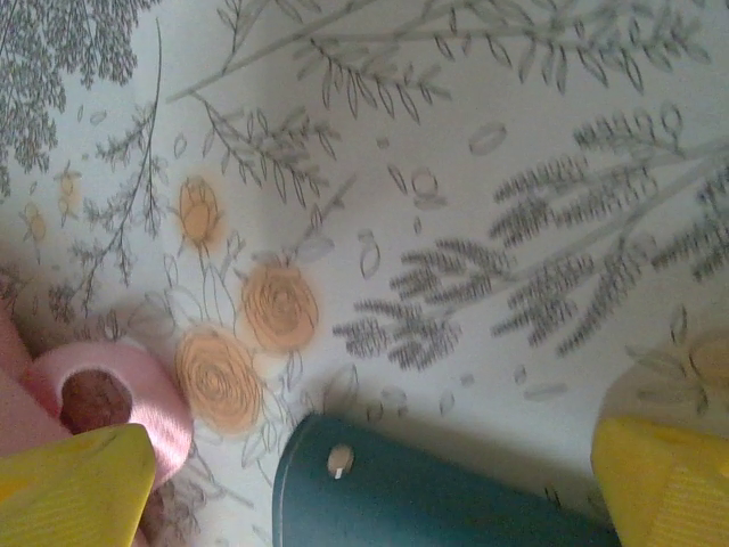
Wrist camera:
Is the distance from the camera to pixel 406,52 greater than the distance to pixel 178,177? No
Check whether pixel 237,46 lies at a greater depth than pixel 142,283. No
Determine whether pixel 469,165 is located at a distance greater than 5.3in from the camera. No
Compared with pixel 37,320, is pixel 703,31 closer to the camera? Yes
